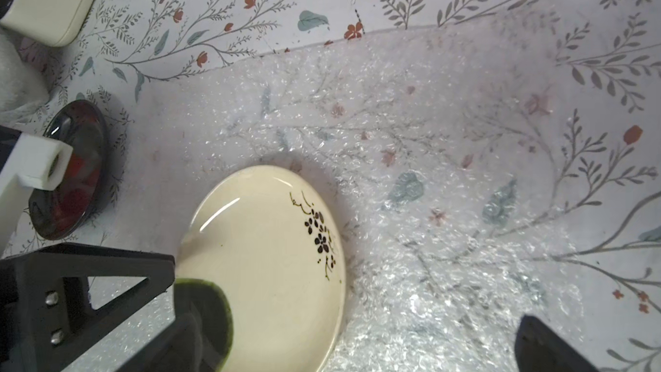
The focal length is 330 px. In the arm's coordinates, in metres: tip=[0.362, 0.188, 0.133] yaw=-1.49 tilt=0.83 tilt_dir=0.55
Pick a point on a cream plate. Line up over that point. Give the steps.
Cream plate: pixel (260, 245)
Where the gripper would land: (445, 289)
Error right in the image ≈ -0.145 m
Error up in the image ≈ 0.022 m
Image right, in the arm's axes = (cos(yaw), sin(yaw)) = (cos(-1.49), sin(-1.49)) = (0.081, -0.997)
Image up, in the arm's axes = (-sin(yaw), cos(yaw)) = (0.997, 0.081)
Move = error right · image right + error up · image up = -0.145 · (0.081, -0.997) + 0.022 · (0.997, 0.081) = (0.010, 0.146) m
Target = tip + move = (0.362, 0.188) + (0.010, 0.146) = (0.372, 0.334) m
Distance to move = √(0.010² + 0.146²) = 0.146 m
Lined up already (within 0.02 m)? 0.146 ≥ 0.02, so no
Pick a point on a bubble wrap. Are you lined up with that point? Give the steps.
Bubble wrap: pixel (354, 112)
Where the gripper would land: (445, 289)
Error right in the image ≈ -0.061 m
Error up in the image ≈ 0.115 m
Image right, in the arm's axes = (cos(yaw), sin(yaw)) = (cos(-1.49), sin(-1.49)) = (0.081, -0.997)
Image up, in the arm's axes = (-sin(yaw), cos(yaw)) = (0.997, 0.081)
Move = error right · image right + error up · image up = -0.061 · (0.081, -0.997) + 0.115 · (0.997, 0.081) = (0.110, 0.070) m
Target = tip + move = (0.362, 0.188) + (0.110, 0.070) = (0.472, 0.258) m
Distance to move = √(0.110² + 0.070²) = 0.130 m
Lined up (within 0.02 m)? 0.130 ≥ 0.02, so no
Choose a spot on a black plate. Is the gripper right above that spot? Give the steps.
Black plate: pixel (60, 209)
Where the gripper would land: (445, 289)
Error right in the image ≈ -0.421 m
Error up in the image ≈ 0.055 m
Image right, in the arm's axes = (cos(yaw), sin(yaw)) = (cos(-1.49), sin(-1.49)) = (0.081, -0.997)
Image up, in the arm's axes = (-sin(yaw), cos(yaw)) = (0.997, 0.081)
Move = error right · image right + error up · image up = -0.421 · (0.081, -0.997) + 0.055 · (0.997, 0.081) = (0.021, 0.424) m
Target = tip + move = (0.362, 0.188) + (0.021, 0.424) = (0.383, 0.612) m
Distance to move = √(0.021² + 0.424²) = 0.425 m
Lined up (within 0.02 m)? 0.425 ≥ 0.02, so no
